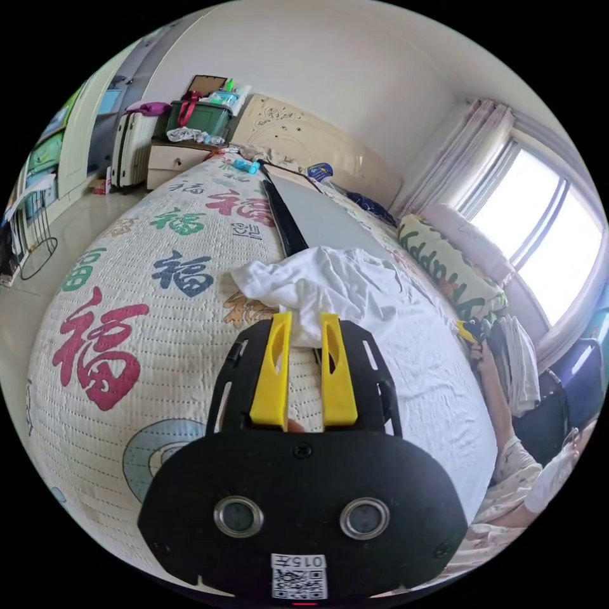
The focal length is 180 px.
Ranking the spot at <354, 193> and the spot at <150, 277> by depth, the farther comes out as the spot at <354, 193>.
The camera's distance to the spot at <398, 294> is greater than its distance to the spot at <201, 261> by 267 millimeters.
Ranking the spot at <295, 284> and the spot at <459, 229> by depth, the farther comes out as the spot at <459, 229>.
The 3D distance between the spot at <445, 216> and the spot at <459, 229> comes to 275 millimeters.
